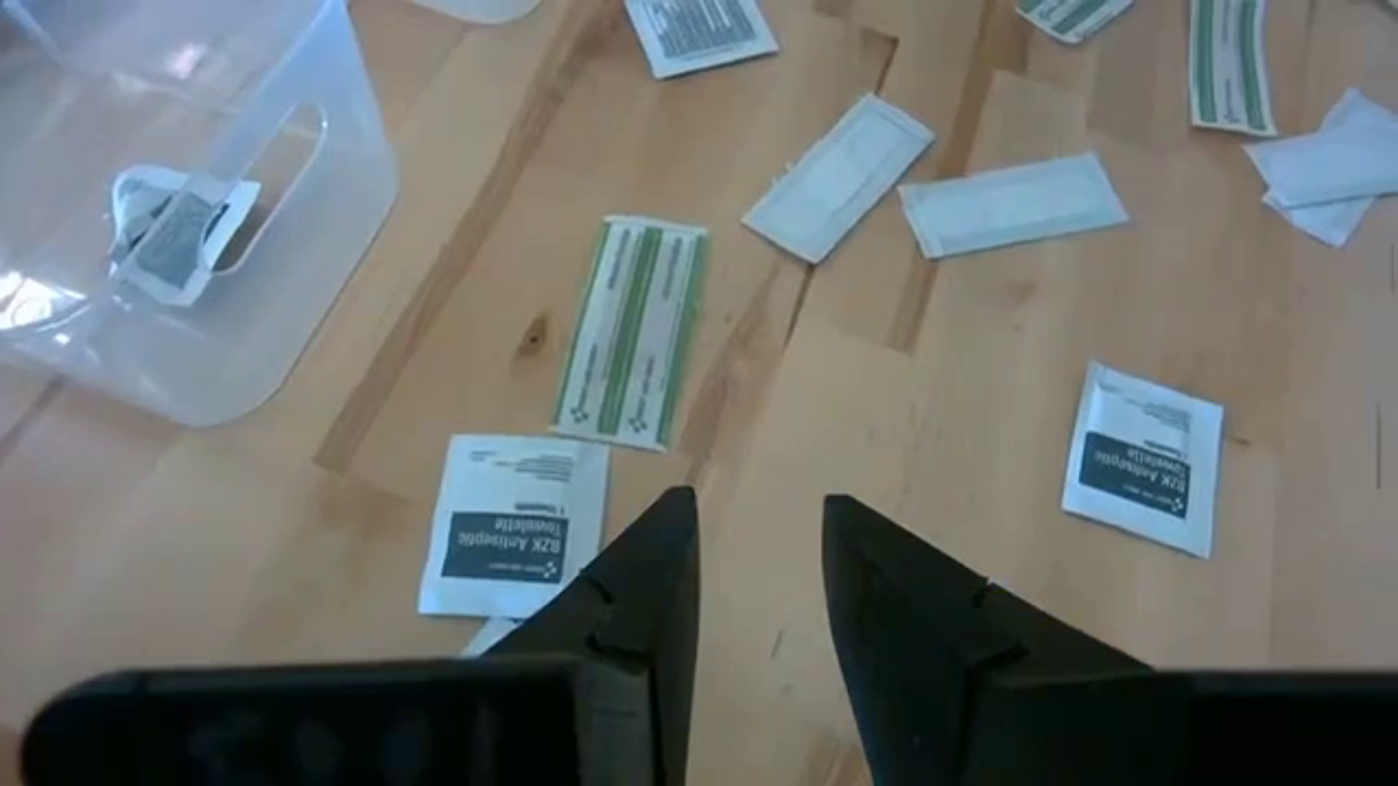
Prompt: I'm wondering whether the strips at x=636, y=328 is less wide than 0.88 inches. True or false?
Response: false

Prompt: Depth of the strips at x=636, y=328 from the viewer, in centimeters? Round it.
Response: 25 centimeters

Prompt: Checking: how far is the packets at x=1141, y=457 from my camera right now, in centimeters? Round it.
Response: 24 centimeters

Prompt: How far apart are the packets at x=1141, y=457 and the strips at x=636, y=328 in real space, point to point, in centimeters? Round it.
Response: 18 centimeters

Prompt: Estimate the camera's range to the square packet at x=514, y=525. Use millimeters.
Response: 221 millimeters

